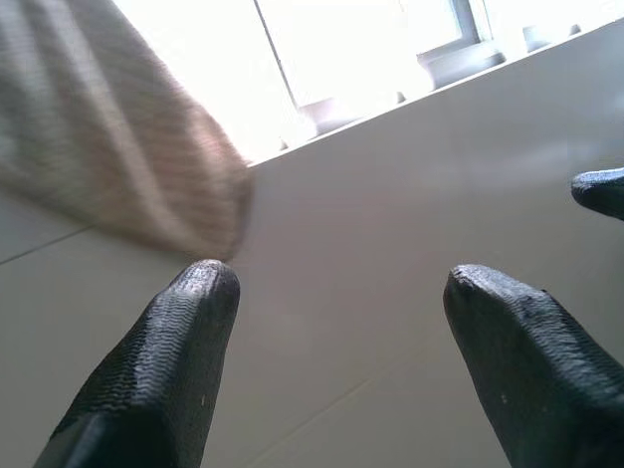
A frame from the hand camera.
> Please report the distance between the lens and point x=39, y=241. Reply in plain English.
The z-distance from the camera to point x=39, y=241 is 10.8 in.
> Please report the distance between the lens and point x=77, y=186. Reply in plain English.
The z-distance from the camera to point x=77, y=186 is 10.7 in.
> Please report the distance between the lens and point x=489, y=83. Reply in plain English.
The z-distance from the camera to point x=489, y=83 is 17.7 in.
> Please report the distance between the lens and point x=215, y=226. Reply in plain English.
The z-distance from the camera to point x=215, y=226 is 12.2 in.
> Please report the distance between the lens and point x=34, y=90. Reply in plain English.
The z-distance from the camera to point x=34, y=90 is 10.3 in.
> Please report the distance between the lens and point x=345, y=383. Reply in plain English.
The z-distance from the camera to point x=345, y=383 is 15.6 in.
